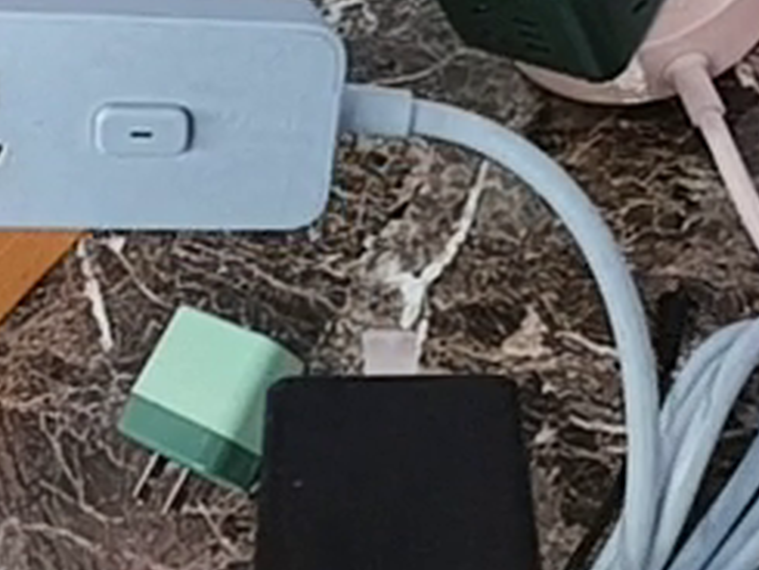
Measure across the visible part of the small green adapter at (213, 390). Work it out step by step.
Physical span ≈ 4.4 cm
Endpoints: (181, 464), (242, 328)
Span in the image = √((242 − 181)² + (464 − 328)²) = 149 px
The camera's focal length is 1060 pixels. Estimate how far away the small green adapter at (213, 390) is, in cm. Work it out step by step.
Depth = focal length × physical span / span in the image = 1060 × 4.4 / 149 = 31.3 cm
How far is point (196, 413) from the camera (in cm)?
29.2
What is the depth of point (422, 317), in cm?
31.3
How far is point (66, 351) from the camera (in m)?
0.356
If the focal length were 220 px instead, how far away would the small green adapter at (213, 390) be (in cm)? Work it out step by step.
Depth = focal length × physical span / span in the image = 220 × 4.4 / 149 = 6.5 cm
